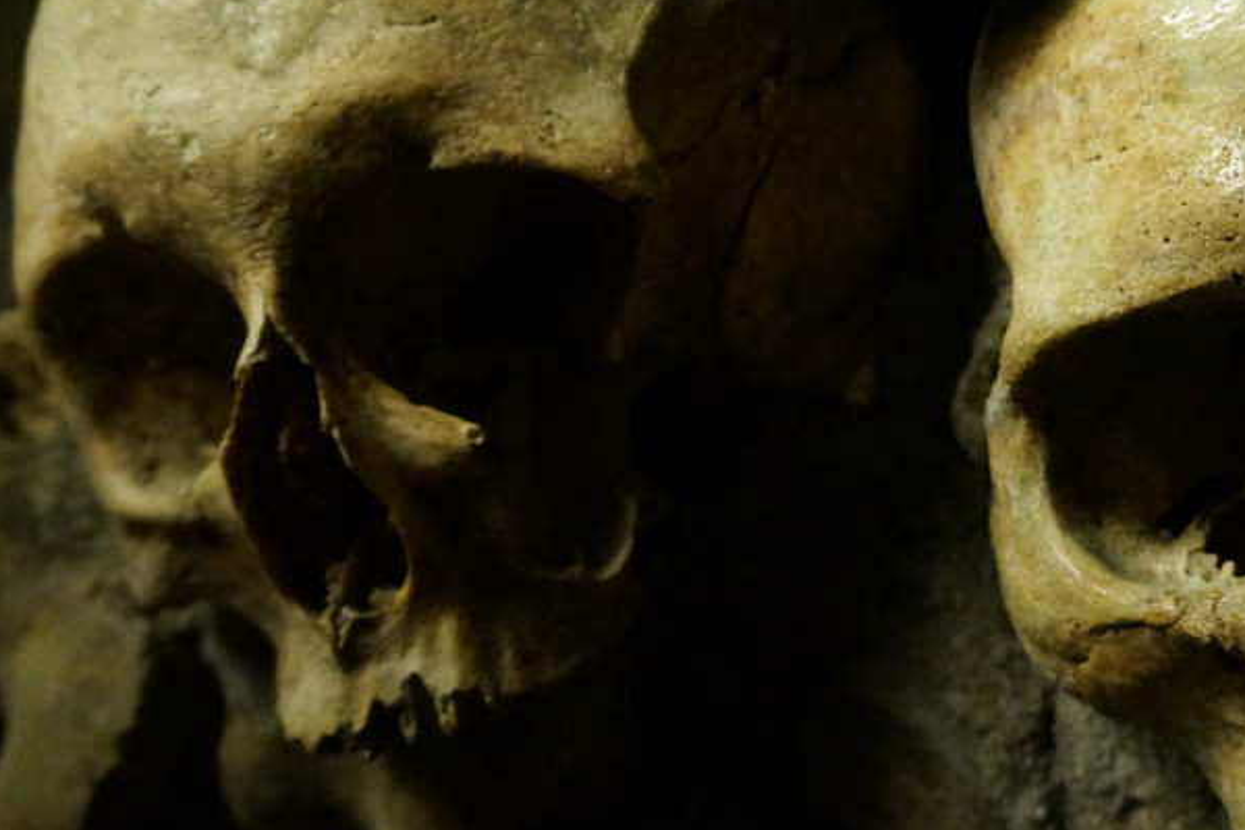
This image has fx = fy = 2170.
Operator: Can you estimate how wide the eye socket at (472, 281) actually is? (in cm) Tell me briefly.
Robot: It's about 4.4 cm across.
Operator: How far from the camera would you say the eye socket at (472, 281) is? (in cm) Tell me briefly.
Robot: 29.1 cm, roughly.
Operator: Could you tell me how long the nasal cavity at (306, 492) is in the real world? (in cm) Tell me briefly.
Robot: It's 3.6 cm long.
